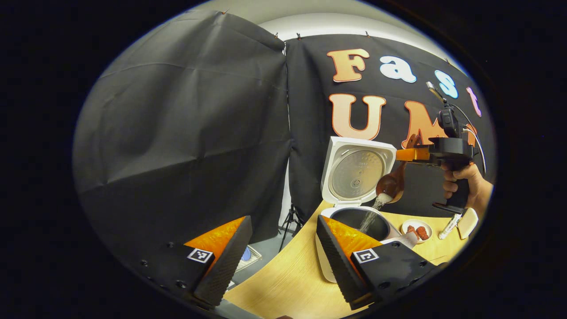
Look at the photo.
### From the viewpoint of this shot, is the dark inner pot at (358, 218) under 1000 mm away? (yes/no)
yes

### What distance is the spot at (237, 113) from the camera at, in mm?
543 mm

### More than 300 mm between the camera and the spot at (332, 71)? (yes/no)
yes

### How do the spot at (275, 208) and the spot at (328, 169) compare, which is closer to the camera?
the spot at (328, 169)

